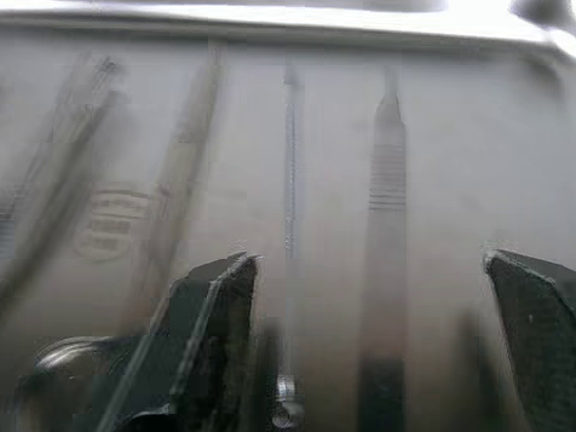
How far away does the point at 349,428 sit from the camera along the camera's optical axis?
0.314ft

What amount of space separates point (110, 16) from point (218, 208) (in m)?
0.094

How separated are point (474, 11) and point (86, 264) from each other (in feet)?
0.461

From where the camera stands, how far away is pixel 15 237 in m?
0.130

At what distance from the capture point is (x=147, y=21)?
6.80 inches

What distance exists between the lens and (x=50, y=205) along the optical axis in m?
0.134

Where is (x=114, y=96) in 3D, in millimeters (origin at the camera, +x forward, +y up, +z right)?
(157, 38, -55)

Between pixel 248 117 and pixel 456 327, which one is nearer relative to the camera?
pixel 456 327

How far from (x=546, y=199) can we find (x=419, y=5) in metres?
0.076

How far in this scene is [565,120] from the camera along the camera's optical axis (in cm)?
13.7

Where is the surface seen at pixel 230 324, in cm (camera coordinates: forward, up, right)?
(7.8, -1.8, -0.9)

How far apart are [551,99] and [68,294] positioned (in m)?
0.147

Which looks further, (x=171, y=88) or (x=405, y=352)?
(x=171, y=88)

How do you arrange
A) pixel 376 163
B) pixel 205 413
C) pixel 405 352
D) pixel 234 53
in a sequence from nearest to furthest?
pixel 205 413
pixel 405 352
pixel 376 163
pixel 234 53

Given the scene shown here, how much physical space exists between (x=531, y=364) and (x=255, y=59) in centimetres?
12.4

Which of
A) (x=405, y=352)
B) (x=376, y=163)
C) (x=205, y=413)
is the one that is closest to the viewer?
(x=205, y=413)

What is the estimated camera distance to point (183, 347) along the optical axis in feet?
0.212

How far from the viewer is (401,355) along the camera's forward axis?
102 mm

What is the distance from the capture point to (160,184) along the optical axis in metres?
0.136

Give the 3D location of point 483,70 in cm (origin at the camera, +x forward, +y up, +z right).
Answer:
(15.0, 4.7, 6.3)

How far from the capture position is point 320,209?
0.415 ft

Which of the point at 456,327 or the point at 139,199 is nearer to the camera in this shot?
the point at 456,327
